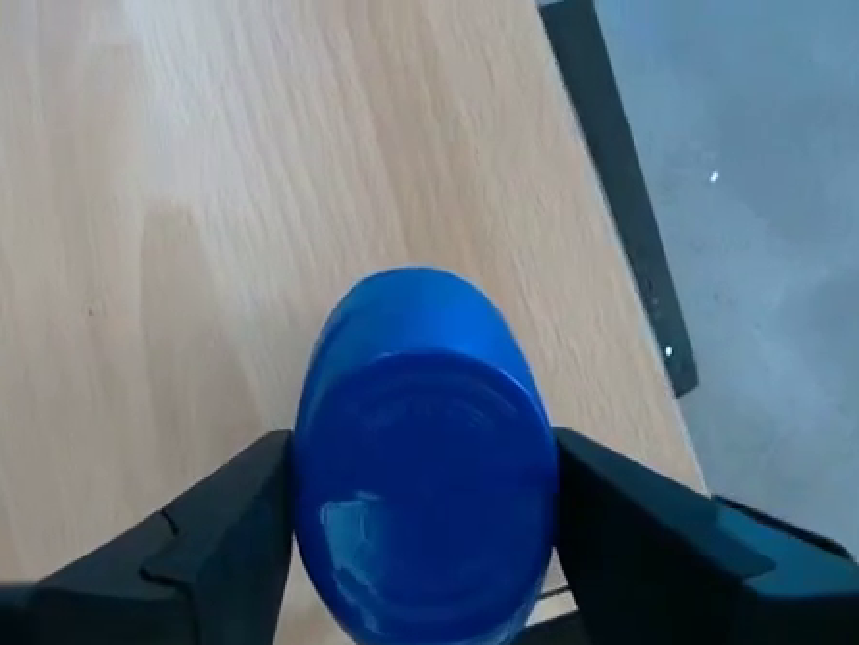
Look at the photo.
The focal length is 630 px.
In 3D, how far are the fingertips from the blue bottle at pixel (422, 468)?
0.022 m
